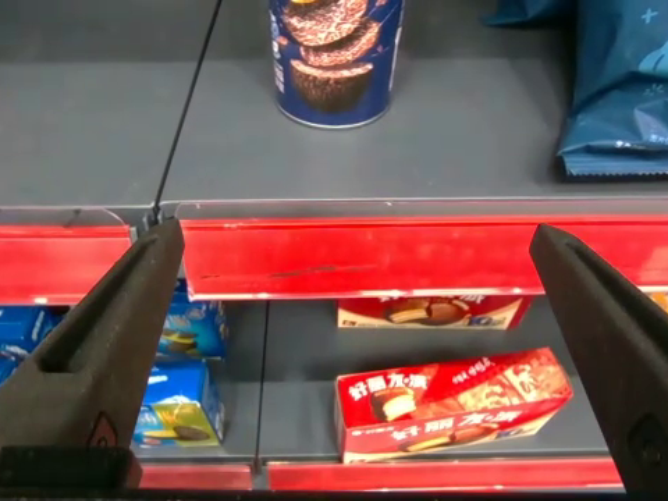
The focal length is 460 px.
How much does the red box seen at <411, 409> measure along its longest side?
24.4 cm.
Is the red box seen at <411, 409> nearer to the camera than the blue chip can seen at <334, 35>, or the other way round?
The blue chip can.
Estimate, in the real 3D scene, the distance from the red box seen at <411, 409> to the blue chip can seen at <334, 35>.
37.5 cm.
